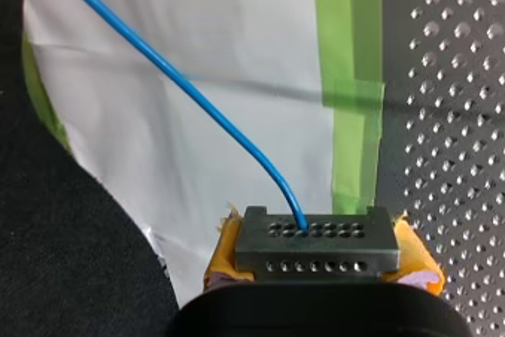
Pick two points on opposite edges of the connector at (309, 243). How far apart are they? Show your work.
Real size ≈ 4.1 cm
Endpoints: (236, 243), (395, 243)
Size in pixels = 395 - 236 = 159 px
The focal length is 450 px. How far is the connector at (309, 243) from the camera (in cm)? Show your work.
Depth = focal length * real size / size in pixels = 450 * 4.1 / 159 = 11.6 cm
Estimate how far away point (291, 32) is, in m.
0.35
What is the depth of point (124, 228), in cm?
61.3
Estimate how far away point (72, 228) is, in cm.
56.5
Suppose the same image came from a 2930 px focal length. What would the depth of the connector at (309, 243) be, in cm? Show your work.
Depth = focal length * real size / size in pixels = 2930 * 4.1 / 159 = 75.6 cm
